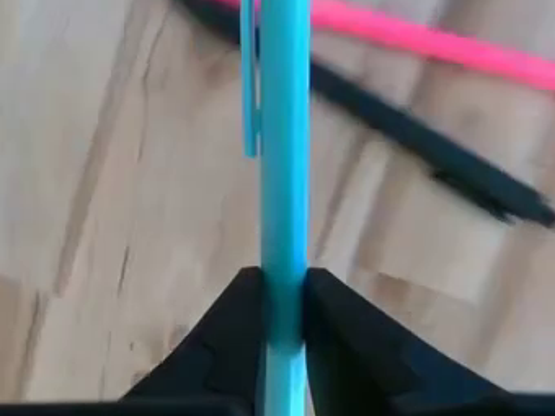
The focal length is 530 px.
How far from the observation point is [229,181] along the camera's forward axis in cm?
17.6

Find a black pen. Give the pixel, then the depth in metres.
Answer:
[376, 121], 0.175 metres

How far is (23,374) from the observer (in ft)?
0.582

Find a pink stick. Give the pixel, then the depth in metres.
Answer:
(425, 44), 0.173 metres

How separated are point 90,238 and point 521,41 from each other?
156mm

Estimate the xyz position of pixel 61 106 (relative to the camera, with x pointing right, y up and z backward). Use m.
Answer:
(-0.072, 0.034, -0.172)

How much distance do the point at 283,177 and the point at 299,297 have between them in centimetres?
2.3

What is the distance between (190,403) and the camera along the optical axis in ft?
0.119

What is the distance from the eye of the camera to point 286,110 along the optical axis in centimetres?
9.5

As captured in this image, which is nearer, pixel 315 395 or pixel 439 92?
pixel 315 395

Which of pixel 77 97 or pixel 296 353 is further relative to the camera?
pixel 77 97

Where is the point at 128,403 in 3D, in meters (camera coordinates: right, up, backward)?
(-0.010, -0.013, -0.036)

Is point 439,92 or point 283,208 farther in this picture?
point 439,92

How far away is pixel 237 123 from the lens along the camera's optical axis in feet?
0.573

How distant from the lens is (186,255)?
0.581ft

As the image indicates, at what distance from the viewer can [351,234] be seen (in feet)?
0.588

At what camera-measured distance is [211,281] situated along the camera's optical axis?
0.584 ft

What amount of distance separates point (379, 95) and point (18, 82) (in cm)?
12.0

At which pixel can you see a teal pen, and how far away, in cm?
(273, 103), 9.6 cm
